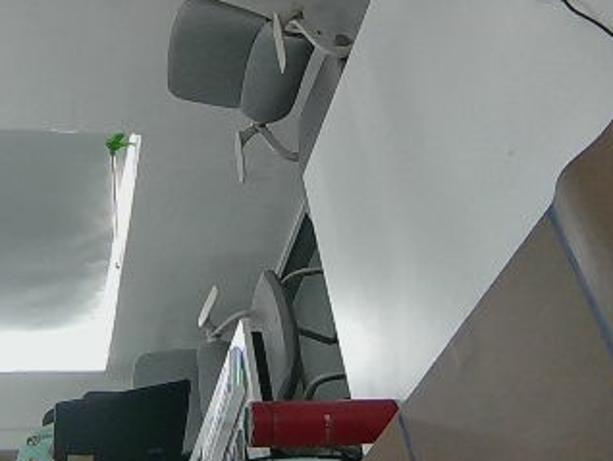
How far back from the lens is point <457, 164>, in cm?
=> 119.1
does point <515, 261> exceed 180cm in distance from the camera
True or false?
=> false
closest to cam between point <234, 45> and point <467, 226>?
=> point <467, 226>
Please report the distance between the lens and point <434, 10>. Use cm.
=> 124.8
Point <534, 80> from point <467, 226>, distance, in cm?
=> 22.8
